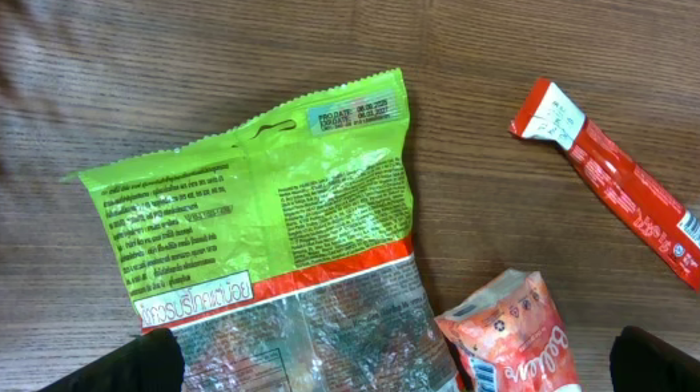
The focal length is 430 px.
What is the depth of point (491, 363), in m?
0.18
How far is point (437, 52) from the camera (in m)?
0.23
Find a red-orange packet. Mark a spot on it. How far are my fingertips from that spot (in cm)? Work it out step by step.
Where the fingertips would meet: pixel (395, 351), depth ≈ 9.5 cm
Red-orange packet: pixel (678, 235), depth ≈ 24.2 cm
Forward = object depth − fingertip depth = 24.2 − 9.5 = 14.7 cm
Right of the fingertips ≈ 15.9 cm
Down from the fingertips ≈ -1.3 cm
Distance = √(forward² + right² + down²) = √(14.7² + 15.9² + (-1.3)²) = 21.7 cm
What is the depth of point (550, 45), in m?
0.24
